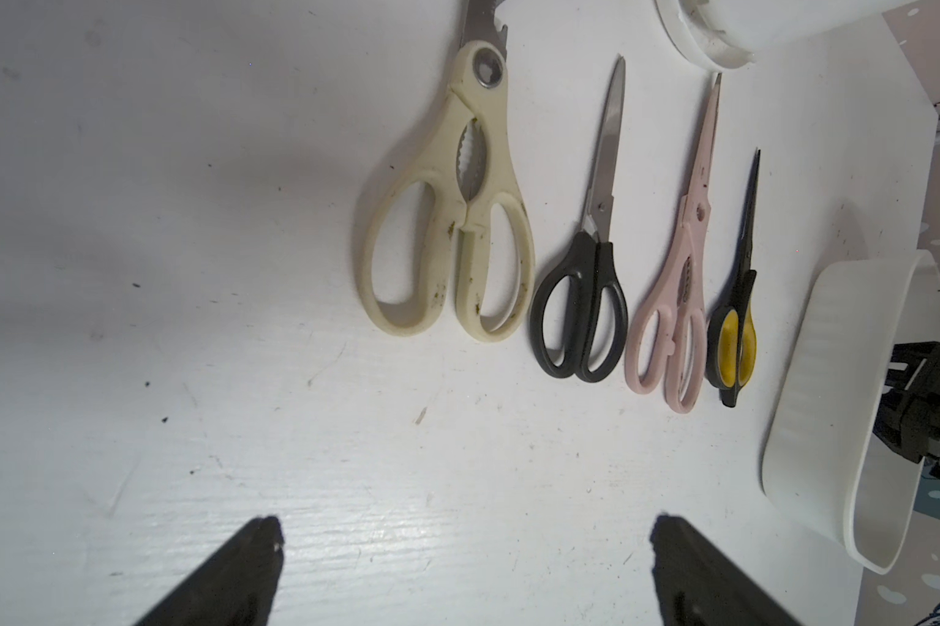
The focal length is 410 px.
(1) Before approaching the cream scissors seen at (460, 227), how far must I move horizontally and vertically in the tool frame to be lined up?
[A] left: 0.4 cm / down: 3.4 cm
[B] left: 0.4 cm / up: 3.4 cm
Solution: B
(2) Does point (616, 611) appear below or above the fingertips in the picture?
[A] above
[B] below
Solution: B
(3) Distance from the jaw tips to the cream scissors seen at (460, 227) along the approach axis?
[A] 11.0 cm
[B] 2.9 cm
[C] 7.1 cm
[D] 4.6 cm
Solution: A
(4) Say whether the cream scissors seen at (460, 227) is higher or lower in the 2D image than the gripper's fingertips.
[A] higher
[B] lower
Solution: A
